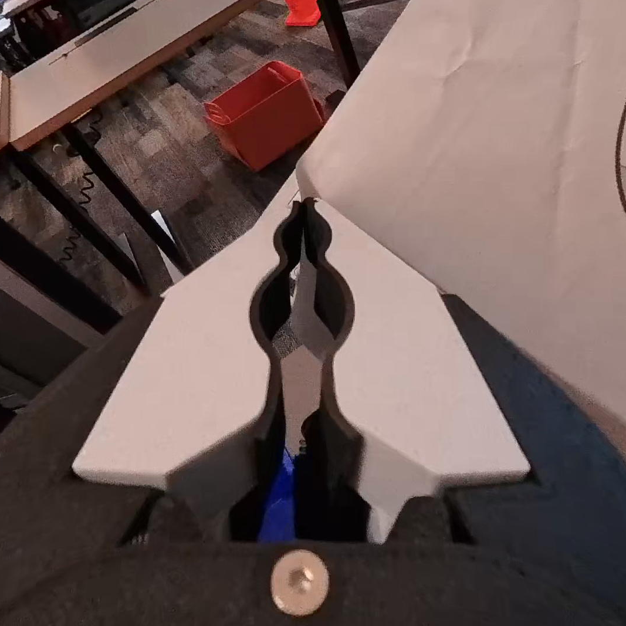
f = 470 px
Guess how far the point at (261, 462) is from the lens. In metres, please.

0.076

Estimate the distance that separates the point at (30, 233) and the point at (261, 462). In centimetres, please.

292.8

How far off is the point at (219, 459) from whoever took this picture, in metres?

0.069

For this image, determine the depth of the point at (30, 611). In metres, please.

0.051

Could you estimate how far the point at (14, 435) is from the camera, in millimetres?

70

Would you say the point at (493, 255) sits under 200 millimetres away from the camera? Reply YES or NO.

YES

